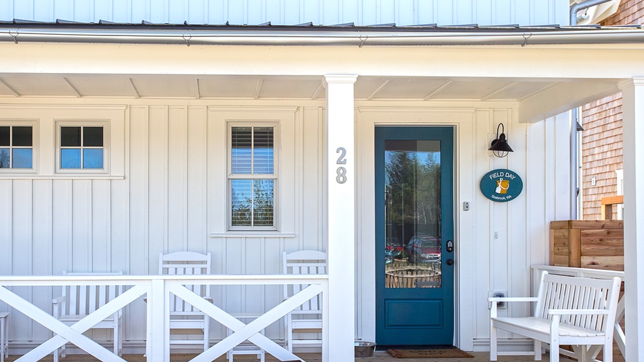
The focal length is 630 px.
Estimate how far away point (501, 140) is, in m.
6.570
